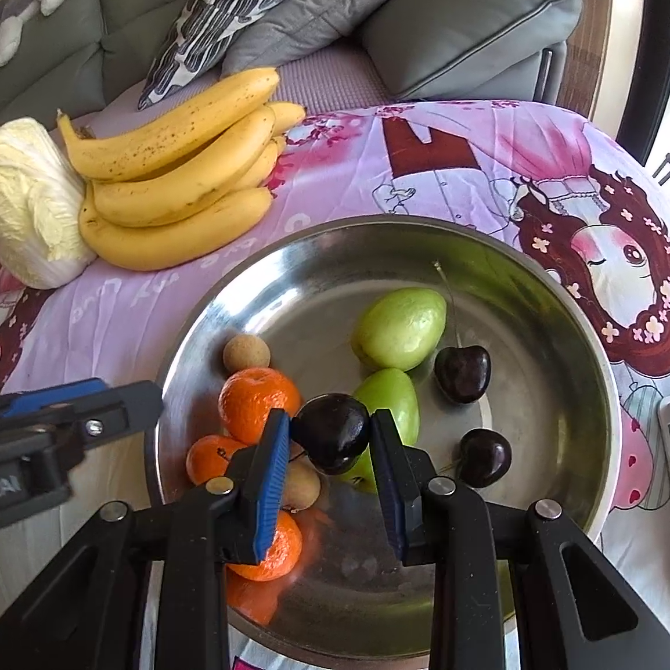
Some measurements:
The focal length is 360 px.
Prompt: From this photo, how wide is the dark cherry in inches? Answer in a sentence.
Response: The physical width of the dark cherry comes out to 1.0 in.

Prompt: Straight-line distance, the dark cherry near (332, 432) to the steel bowl near (575, 316) in inches? Answer in a sentence.
Response: The straight-line distance between the dark cherry and the steel bowl is 5.4 in.

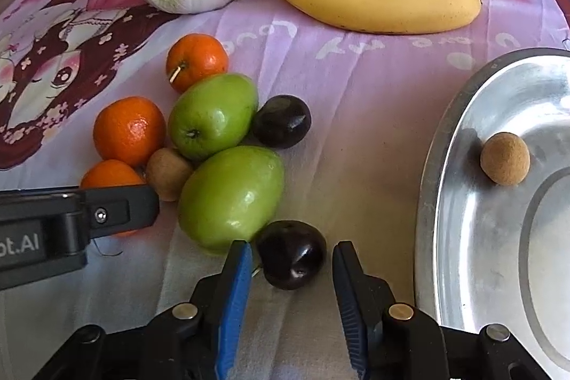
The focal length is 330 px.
Prompt: From this photo, how wide is the dark plum in inches? Answer in a sentence.
Response: The physical width of the dark plum comes out to 1.1 in.

Prompt: Straight-line distance, the steel tray near (459, 118) to the small brown fruit near (505, 158) in inches? Answer in a sentence.
Response: The straight-line distance between the steel tray and the small brown fruit is 1.2 in.

